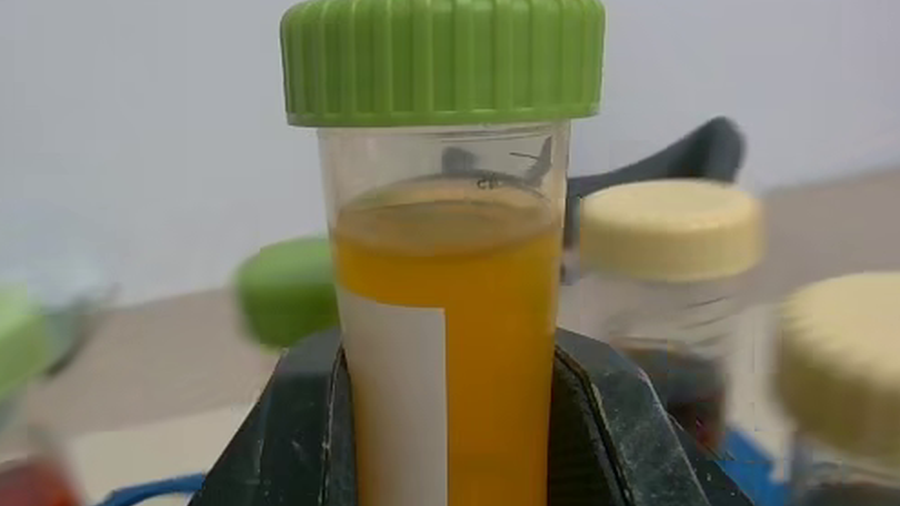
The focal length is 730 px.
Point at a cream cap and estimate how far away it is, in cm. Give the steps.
Location: (660, 230)
Opposite edges: (580, 231), (762, 231)
Apparent span = 762 − 580 = 182 px
Physical span ≈ 3.6 cm
Distance from the camera = focal length × physical span ÷ apparent span = 730 × 3.6 ÷ 182 = 14.4 cm
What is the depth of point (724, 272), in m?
0.143
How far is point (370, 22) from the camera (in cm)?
6.5
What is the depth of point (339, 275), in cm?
8.2
